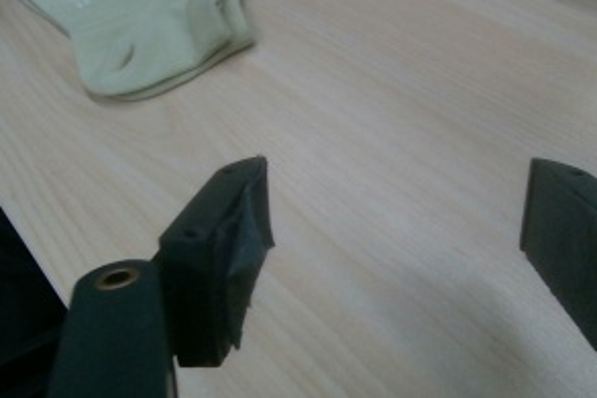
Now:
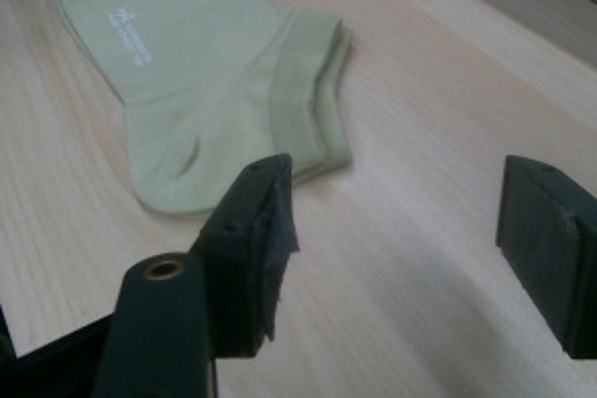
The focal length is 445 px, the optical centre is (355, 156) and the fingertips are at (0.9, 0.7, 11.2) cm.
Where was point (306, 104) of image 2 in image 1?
[214, 4]
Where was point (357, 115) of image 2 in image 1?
[259, 15]
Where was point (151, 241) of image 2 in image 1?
[103, 121]
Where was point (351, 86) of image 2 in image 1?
out of view
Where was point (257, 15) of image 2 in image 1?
out of view
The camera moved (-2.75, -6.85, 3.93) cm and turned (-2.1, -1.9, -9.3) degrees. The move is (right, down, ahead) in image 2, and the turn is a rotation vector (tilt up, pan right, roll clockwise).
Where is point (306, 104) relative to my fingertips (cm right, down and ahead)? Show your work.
Match in image 1: (214, 4)
Lens distortion: small
With the camera's turn undone = (214, 4) rotated by (2.1, 1.9, 9.3) degrees = (256, -33)
Disparity in y = -33 − 104 = -137 px
Pixels from centre = -33 − 156 = -189 px
Depth = (focal length × move down − pixels from centre × move ahead) / disparity = (445 × (-6.85) − (-189) × 3.93) / (-137) = (-3048.25 − (-742.77)) / (-137) = -2305.48 / (-137) = 16.8 cm
Right of the camera = (x − centre x) × depth / focal length = (306 − 355) × 16.8 / 445 = -1.8 cm
Down from the camera = (y − centre y) × depth / focal length = (104 − 156) × 16.8 / 445 = -2.0 cm
Offset = (right, down, depth) − fingertips = (-1.8, -2.0, 16.8) − (0.9, 0.7, 11.2) = (-2.7, -2.7, 5.6) cm
Between the fingers? no
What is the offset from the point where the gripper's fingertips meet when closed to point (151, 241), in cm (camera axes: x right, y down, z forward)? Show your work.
Match in image 1: (103, 121)
Lens distortion: small
With the camera's turn undone = (103, 121) rotated by (2.1, 1.9, 9.3) degrees = (131, 67)
Disparity in y = 67 − 241 = -174 px
Pixels from centre = 67 − 156 = -89 px
Depth = (focal length × move down − pixels from centre × move ahead) / disparity = (445 × (-6.85) − (-89) × 3.93) / (-174) = (-3048.25 − (-349.77)) / (-174) = -2698.48 / (-174) = 15.5 cm
Right of the camera = (x − centre x) × depth / focal length = (151 − 355) × 15.5 / 445 = -7.1 cm
Down from the camera = (y − centre y) × depth / focal length = (241 − 156) × 15.5 / 445 = 3.0 cm
Offset = (right, down, depth) − fingertips = (-7.1, 3.0, 15.5) − (0.9, 0.7, 11.2) = (-8.0, 2.3, 4.3) cm
Between the fingers? no
